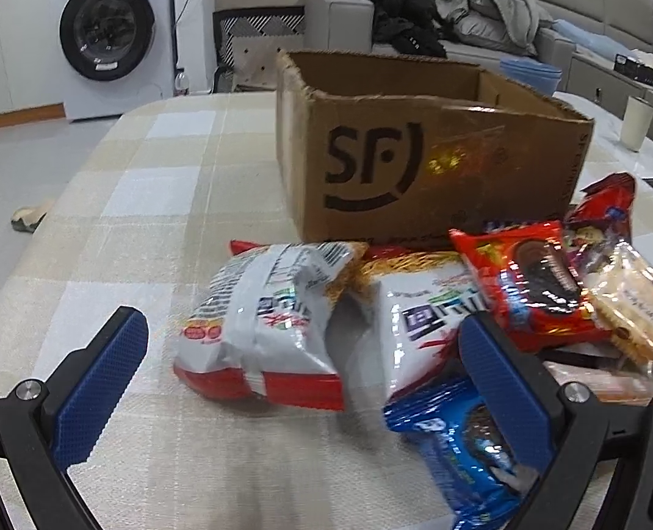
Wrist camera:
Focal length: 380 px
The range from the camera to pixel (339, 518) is 147 millimeters.
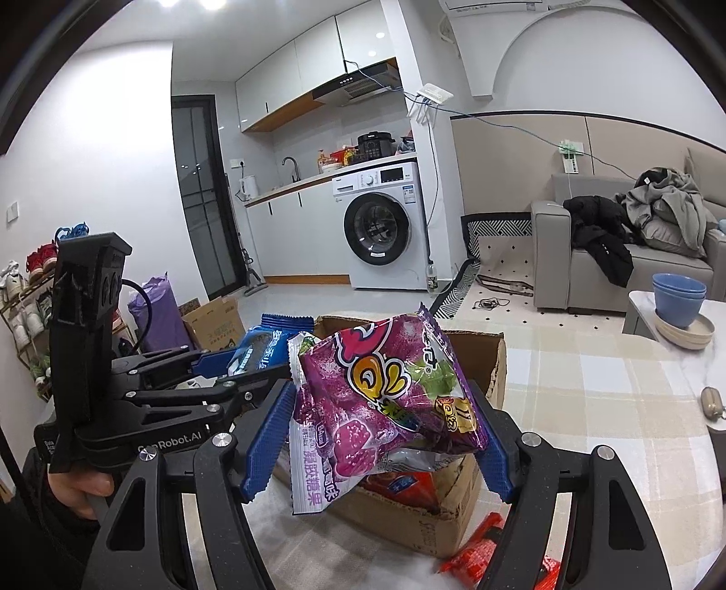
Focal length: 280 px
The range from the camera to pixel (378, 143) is 2421 millimeters.
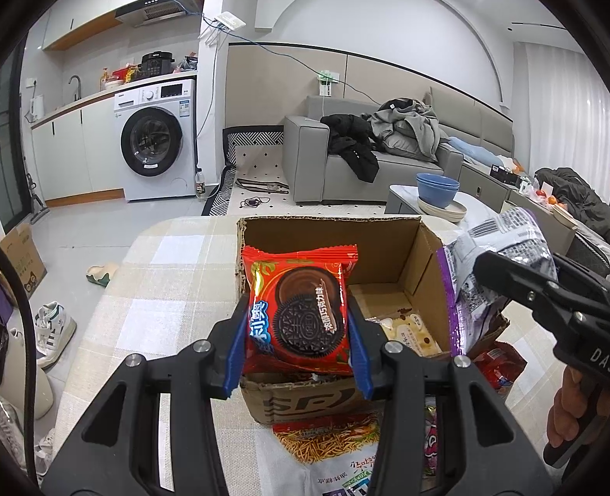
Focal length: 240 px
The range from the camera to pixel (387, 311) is 336 millimeters.
